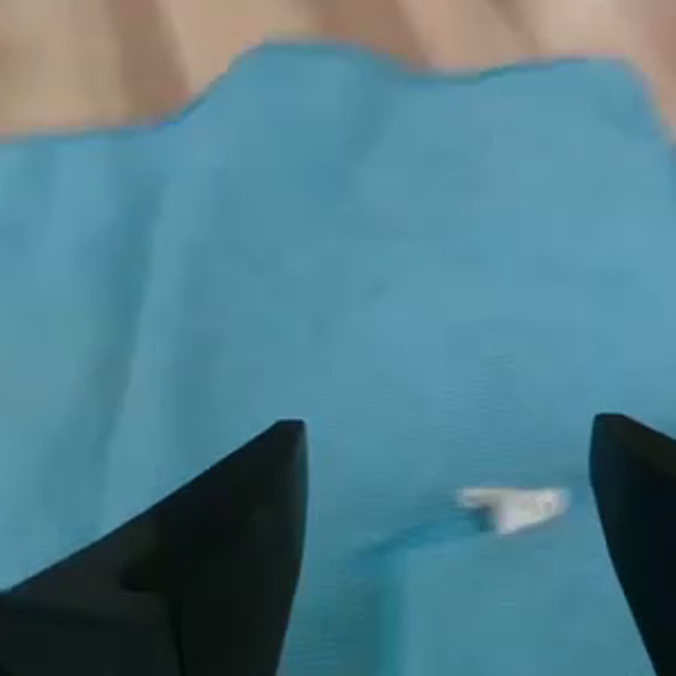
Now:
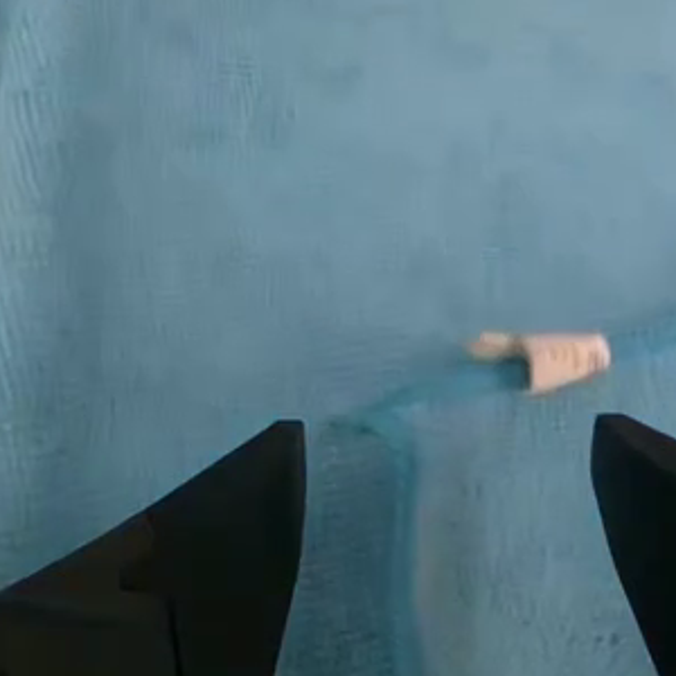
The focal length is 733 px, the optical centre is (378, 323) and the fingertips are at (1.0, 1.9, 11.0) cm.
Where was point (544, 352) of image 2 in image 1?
[512, 503]
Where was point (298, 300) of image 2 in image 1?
[330, 464]
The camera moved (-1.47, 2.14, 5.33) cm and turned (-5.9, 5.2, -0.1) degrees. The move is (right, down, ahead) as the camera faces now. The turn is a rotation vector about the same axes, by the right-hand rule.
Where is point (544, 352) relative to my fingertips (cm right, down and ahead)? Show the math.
Match in image 1: (512, 503)
Lens distortion: small
With the camera's turn undone = (512, 503) rotated by (5.9, -5.2, 0.1) degrees = (442, 423)
Parallax in x = 442 − 544 = -102 px
Pixels from centre = 442 − 378 = 64 px
Depth = (focal length × move right − pixels from centre × move ahead) ÷ parallax = (733 × (-1.47) − 64 × 5.33) ÷ (-102) = (-1077.51 − 341.12) ÷ (-102) = -1418.63 ÷ (-102) = 13.9 cm
Right of the camera = (x − centre x) × depth ÷ focal length = (544 − 378) × 13.9 ÷ 733 = 3.1 cm
Down from the camera = (y − centre y) × depth ÷ focal length = (352 − 323) × 13.9 ÷ 733 = 0.5 cm
From the fingertips = (right, down, depth) − fingertips = (3.1, 0.5, 13.9) − (1.0, 1.9, 11.0) = (2.1, -1.4, 2.9) cm
If I closed now, would that point be between the fingertips? no
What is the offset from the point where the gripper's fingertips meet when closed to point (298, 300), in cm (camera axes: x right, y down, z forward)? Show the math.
Match in image 1: (330, 464)
Lens distortion: small
With the camera's turn undone = (330, 464) rotated by (5.9, -5.2, 0.1) degrees = (264, 388)
Parallax in y = 388 − 300 = 88 px
Pixels from centre = 388 − 323 = 65 px
Depth = (focal length × move down − pixels from centre × move ahead) ÷ parallax = (733 × 2.14 − 65 × 5.33) ÷ 88 = (1568.62 − 346.45) ÷ 88 = 1222.17 ÷ 88 = 13.9 cm
Right of the camera = (x − centre x) × depth ÷ focal length = (298 − 378) × 13.9 ÷ 733 = -1.5 cm
Down from the camera = (y − centre y) × depth ÷ focal length = (300 − 323) × 13.9 ÷ 733 = -0.4 cm
From the fingertips = (right, down, depth) − fingertips = (-1.5, -0.4, 13.9) − (1.0, 1.9, 11.0) = (-2.5, -2.3, 2.9) cm
If I closed now, would that point be between the fingertips? no
